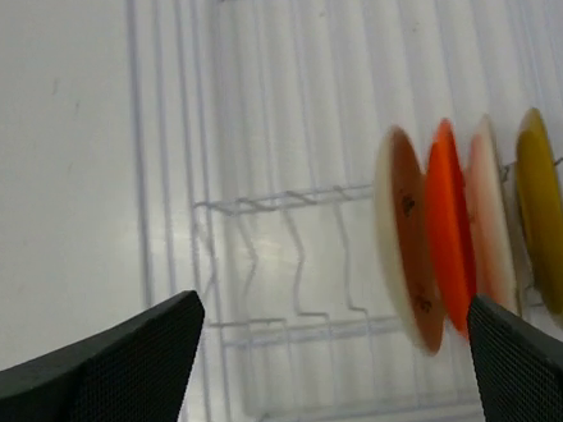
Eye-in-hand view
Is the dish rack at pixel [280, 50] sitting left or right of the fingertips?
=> left
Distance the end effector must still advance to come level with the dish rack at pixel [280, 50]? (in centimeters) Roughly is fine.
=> 32 centimeters ahead.
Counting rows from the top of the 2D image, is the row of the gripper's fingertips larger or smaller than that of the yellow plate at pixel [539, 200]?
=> The row number is larger for the gripper's fingertips.
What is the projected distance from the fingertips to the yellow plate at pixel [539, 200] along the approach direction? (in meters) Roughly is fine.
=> I'd say 0.12 meters.
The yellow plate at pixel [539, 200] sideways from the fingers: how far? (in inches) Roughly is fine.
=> Something like 4 inches right.
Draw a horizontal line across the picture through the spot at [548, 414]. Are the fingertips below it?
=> No.
